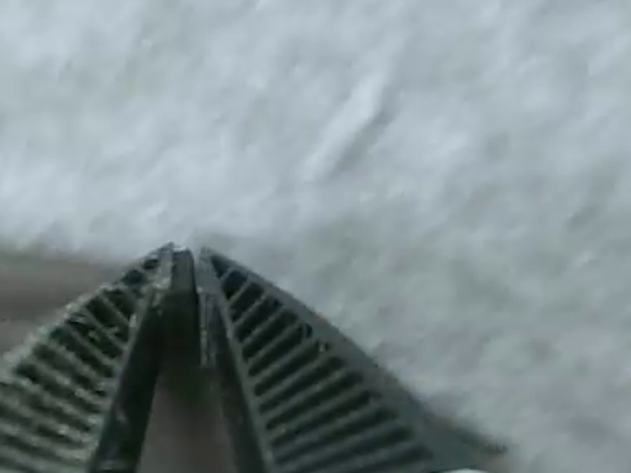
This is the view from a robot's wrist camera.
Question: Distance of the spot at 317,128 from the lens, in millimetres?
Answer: 118 mm

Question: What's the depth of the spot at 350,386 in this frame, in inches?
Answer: 4.0 in

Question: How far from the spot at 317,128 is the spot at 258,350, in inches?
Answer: 1.4 in

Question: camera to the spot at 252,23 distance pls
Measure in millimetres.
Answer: 115 mm

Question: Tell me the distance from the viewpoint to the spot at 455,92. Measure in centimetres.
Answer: 11.8 cm

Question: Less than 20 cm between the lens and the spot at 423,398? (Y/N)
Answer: Y

